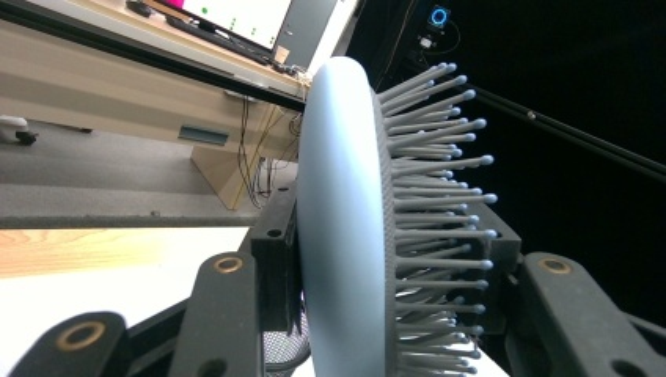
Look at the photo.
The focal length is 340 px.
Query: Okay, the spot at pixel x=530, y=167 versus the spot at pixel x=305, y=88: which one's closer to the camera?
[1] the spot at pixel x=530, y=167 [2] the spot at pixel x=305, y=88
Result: [1]
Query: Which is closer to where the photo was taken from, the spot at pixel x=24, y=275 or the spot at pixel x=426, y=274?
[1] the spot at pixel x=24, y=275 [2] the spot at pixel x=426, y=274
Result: [2]
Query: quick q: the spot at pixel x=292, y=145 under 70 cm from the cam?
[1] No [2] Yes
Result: [1]
